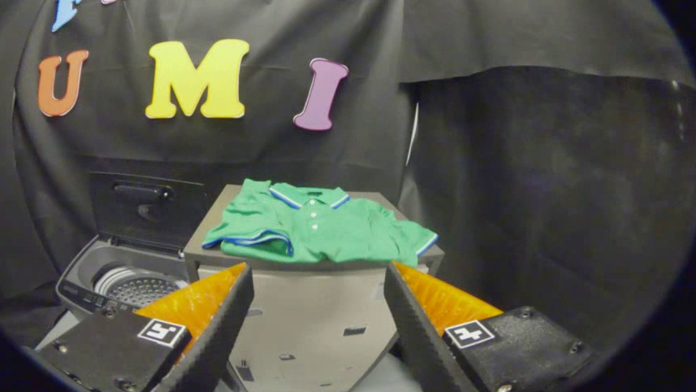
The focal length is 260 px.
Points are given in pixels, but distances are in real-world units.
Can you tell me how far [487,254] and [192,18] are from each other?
4.127 ft

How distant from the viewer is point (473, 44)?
0.51m

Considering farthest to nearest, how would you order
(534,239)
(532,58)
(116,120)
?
1. (116,120)
2. (534,239)
3. (532,58)

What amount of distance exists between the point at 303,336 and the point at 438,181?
2.166ft

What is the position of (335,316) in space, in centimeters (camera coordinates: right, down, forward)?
(-1.6, 23.7, 40.0)

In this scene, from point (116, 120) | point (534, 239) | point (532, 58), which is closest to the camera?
point (532, 58)

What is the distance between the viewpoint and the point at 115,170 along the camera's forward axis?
68.6 cm

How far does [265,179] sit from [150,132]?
470 mm

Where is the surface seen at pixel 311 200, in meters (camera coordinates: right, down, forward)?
(-0.071, 0.011, 0.507)

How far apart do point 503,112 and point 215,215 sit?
27.27 inches

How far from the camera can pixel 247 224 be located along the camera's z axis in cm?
35.4

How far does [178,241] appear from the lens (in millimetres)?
569

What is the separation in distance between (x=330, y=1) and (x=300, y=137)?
62.0 centimetres

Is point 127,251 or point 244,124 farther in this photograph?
point 244,124

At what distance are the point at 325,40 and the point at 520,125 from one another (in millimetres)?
715

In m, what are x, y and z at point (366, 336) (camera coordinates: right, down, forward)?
(0.044, 0.325, 0.452)

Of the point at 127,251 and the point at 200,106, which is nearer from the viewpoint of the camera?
the point at 127,251

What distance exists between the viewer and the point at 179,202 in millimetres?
537

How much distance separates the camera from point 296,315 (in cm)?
37.9

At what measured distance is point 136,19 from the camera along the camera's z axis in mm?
465

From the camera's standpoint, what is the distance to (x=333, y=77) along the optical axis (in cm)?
83.2

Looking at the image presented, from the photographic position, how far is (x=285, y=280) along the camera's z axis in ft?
1.11

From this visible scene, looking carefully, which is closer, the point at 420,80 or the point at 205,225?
the point at 205,225
